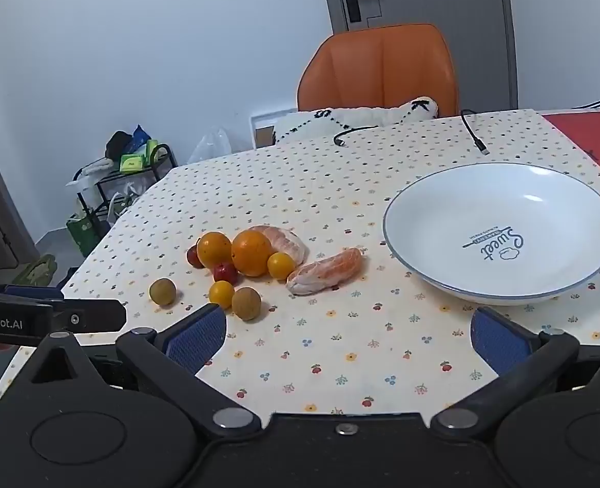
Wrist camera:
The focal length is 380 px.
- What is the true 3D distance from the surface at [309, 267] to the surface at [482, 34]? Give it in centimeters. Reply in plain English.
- About 177 cm, straight-line.
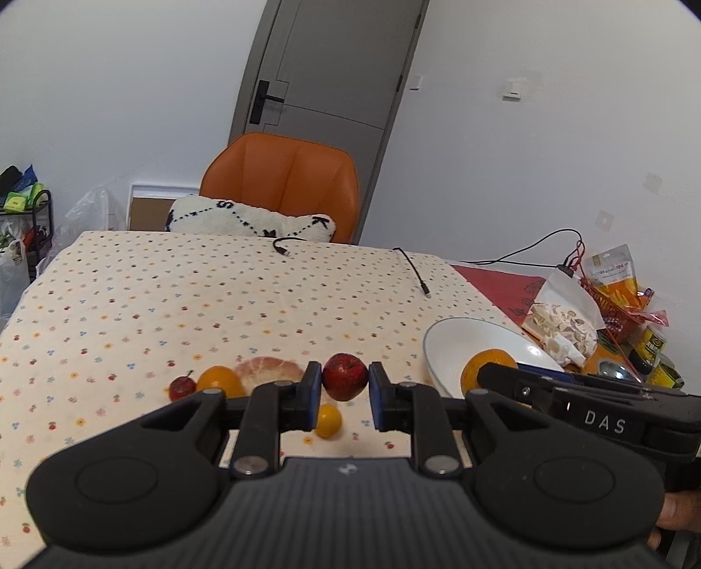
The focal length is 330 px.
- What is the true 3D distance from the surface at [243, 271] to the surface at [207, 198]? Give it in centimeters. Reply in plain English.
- About 53 cm, straight-line.
